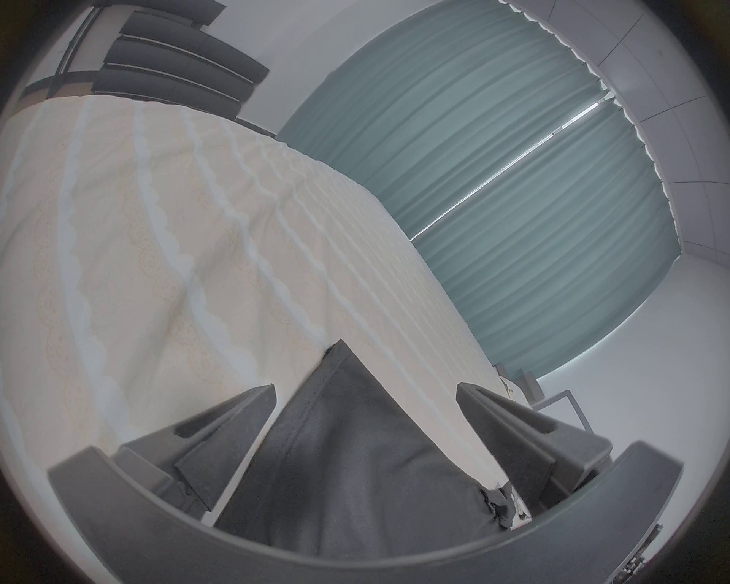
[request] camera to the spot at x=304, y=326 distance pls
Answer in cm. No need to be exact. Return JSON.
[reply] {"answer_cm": 18}
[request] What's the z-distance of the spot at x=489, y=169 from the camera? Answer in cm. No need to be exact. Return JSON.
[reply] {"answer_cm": 110}
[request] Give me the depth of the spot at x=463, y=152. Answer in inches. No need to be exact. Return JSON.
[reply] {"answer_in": 45}
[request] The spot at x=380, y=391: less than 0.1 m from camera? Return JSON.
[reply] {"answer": false}
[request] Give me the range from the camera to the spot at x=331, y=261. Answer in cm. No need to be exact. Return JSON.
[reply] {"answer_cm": 28}
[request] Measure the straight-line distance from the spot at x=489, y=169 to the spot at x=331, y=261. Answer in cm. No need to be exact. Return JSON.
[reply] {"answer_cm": 149}
